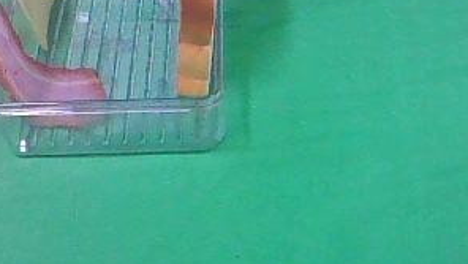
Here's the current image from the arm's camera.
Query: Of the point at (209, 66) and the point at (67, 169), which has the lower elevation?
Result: the point at (67, 169)
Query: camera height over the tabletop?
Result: 353 millimeters
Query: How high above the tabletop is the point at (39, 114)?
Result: 39 millimeters
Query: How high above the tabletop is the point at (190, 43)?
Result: 44 millimeters
